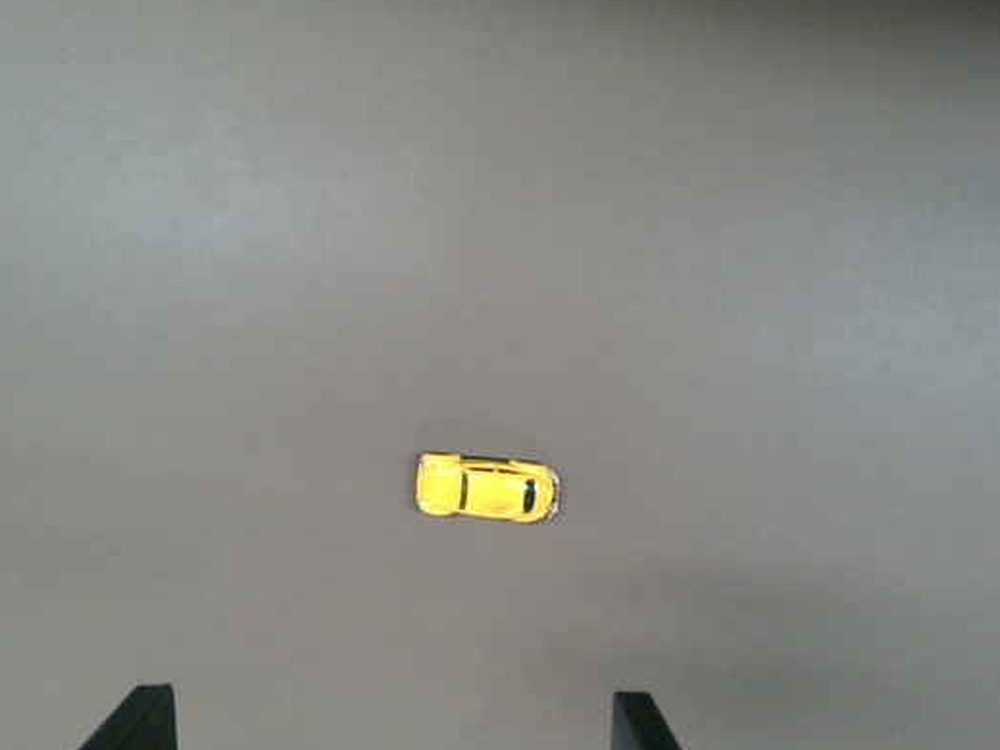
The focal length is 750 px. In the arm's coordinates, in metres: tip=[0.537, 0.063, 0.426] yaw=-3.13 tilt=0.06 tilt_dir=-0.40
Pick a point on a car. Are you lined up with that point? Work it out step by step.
Car: at (487, 487)
Going straight down, the gripper lands at: (457, 463)
Offset right in the image ≈ 0.023 m
Offset up in the image ≈ -0.017 m
Image right, in the arm's axes = (cos(yaw), sin(yaw)) = (cos(-3.13), sin(-3.13)) = (-1.000, -0.012)
Image up, in the arm's axes = (-sin(yaw), cos(yaw)) = (0.012, -1.000)
Move = offset right · image right + offset up · image up = 0.023 · (-1.000, -0.012) + (-0.017) · (0.012, -1.000) = (-0.023, 0.017) m
New position = tip + move = (0.537, 0.063) + (-0.023, 0.017) = (0.514, 0.080) m
Distance to move = √((-0.023)² + 0.017²) = 0.029 m
Lined up (within 0.02 m)? 0.029 ≥ 0.02, so no
